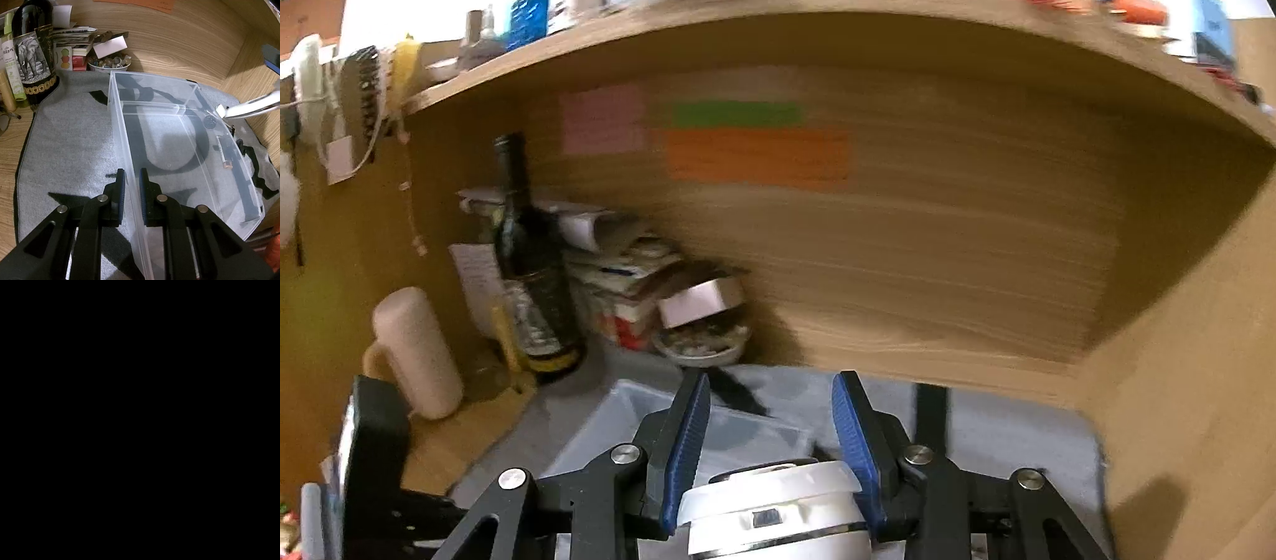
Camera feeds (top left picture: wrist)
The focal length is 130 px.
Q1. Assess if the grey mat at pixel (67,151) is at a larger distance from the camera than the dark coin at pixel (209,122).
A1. No

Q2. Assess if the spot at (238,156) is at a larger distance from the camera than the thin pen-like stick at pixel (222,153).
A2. No

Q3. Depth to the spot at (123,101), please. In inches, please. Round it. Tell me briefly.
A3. Relative to the camera, the spot at (123,101) sits at a depth of 9 in.

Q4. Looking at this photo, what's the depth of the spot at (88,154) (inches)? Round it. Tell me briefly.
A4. The spot at (88,154) has a depth from the camera of 7 in.

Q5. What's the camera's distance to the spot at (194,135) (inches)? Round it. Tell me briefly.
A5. The camera is separated from the spot at (194,135) by 9 in.

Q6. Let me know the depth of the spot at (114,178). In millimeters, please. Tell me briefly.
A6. The spot at (114,178) lies at roughly 164 mm from the camera.

